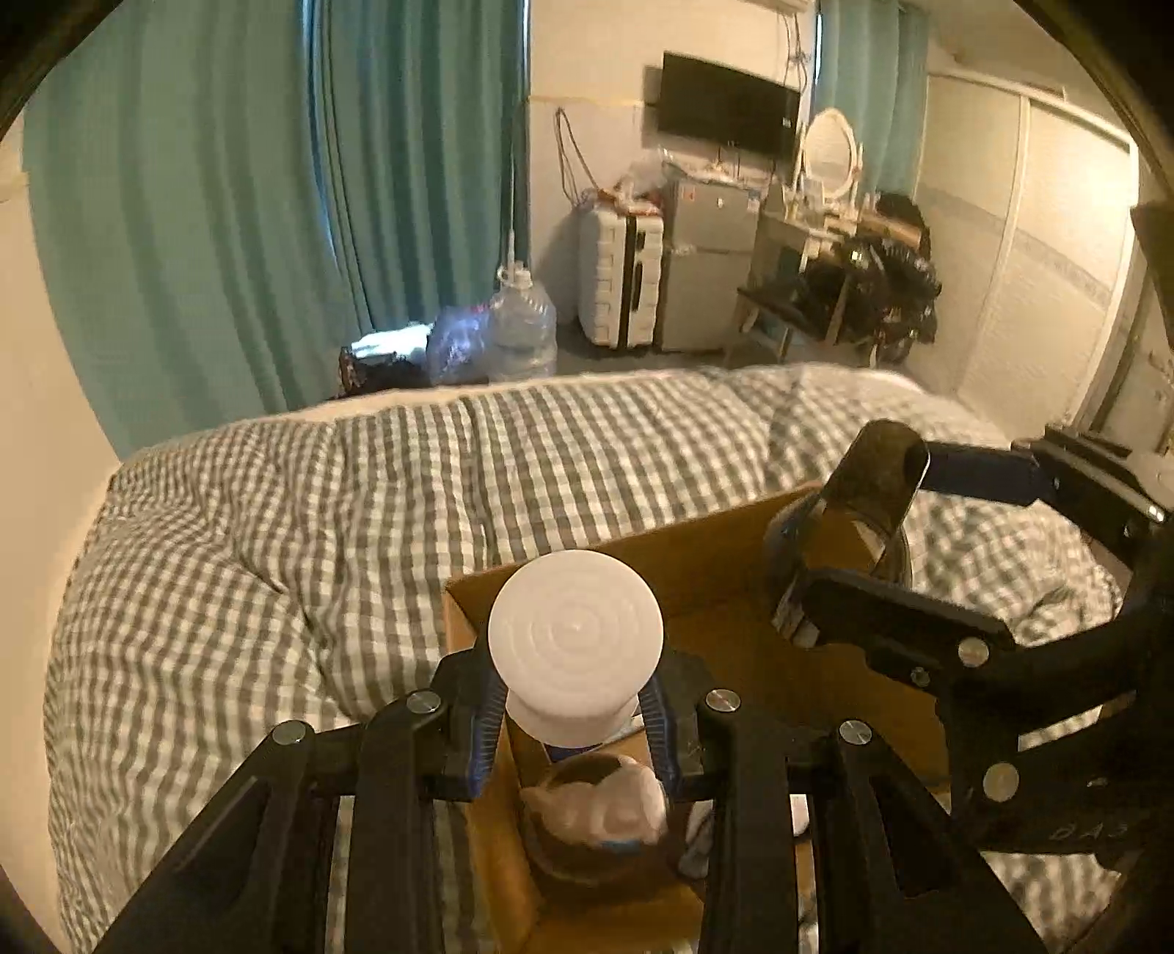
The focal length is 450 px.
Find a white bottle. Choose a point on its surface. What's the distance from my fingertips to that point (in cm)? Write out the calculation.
Where the fingertips would meet: at (569, 615), depth ≈ 13.1 cm
White bottle: at (577, 632), depth ≈ 9.1 cm
Ahead = object depth - fingertip depth = 9.1 - 13.1 = -4.0 cm
Right of the fingertips ≈ 0.2 cm
Down from the fingertips ≈ -0.7 cm
Distance = √(ahead² + right² + down²) = √((-4.0)² + 0.2² + (-0.7)²) = 4.1 cm
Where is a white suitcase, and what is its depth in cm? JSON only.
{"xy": [621, 279], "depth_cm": 161.6}
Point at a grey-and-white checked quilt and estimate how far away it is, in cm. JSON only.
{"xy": [294, 529], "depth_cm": 33.9}
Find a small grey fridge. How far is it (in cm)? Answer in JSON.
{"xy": [709, 257], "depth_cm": 159.2}
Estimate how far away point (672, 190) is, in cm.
143.6
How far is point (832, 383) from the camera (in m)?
0.404
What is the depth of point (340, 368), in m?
1.739
